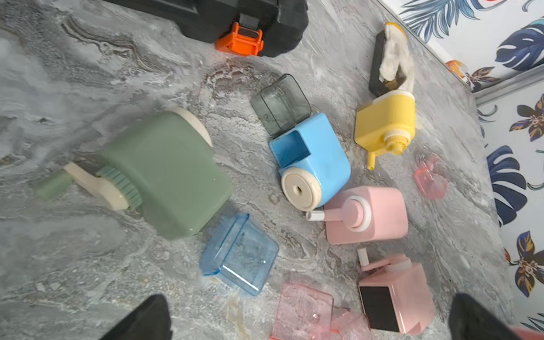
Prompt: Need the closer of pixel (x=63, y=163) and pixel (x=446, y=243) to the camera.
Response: Pixel (x=63, y=163) is closest.

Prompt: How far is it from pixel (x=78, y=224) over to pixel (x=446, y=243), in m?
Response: Roughly 0.528 m.

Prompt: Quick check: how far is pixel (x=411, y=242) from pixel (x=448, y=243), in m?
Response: Around 0.117 m.

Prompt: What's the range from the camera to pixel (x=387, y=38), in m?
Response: Estimated at 0.502 m.

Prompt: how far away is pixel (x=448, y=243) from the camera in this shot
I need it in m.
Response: 0.502 m, roughly.

